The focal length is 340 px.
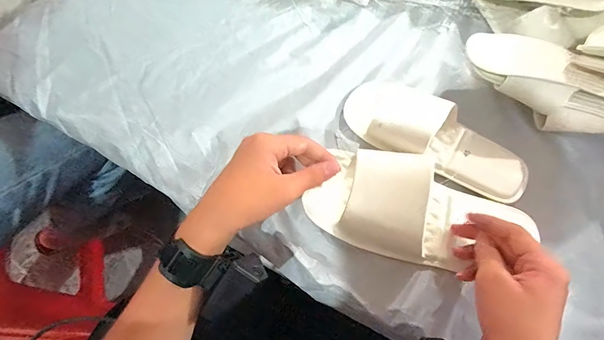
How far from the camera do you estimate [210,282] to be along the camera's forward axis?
1.030 ft

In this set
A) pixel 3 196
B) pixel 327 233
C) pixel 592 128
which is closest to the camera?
pixel 327 233

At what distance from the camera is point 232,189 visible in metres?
0.31

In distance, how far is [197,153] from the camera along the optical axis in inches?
16.69

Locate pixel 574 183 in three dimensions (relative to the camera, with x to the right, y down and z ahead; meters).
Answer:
(0.346, 0.017, 0.431)

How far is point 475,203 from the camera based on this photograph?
1.318 feet

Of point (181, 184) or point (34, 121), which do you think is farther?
point (34, 121)

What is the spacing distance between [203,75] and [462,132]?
0.35 m

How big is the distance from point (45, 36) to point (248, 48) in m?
0.30

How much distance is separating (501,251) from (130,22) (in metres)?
0.56

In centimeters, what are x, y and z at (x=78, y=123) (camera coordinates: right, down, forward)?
(-29.3, -6.1, 44.3)

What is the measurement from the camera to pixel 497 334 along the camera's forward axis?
28.0cm

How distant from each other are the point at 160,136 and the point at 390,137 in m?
0.29

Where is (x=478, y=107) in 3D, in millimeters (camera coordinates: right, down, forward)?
(242, -86, 466)

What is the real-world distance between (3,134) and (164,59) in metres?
0.27

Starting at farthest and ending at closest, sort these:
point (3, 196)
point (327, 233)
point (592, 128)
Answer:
point (3, 196) → point (592, 128) → point (327, 233)

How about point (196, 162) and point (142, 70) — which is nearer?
point (196, 162)

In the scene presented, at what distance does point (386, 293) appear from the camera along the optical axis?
0.37 metres

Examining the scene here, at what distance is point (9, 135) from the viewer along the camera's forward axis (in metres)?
0.49

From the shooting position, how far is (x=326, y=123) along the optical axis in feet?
1.44

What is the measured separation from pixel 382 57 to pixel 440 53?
9.0 cm

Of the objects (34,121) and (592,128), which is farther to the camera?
(34,121)

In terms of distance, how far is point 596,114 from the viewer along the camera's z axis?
41.9cm
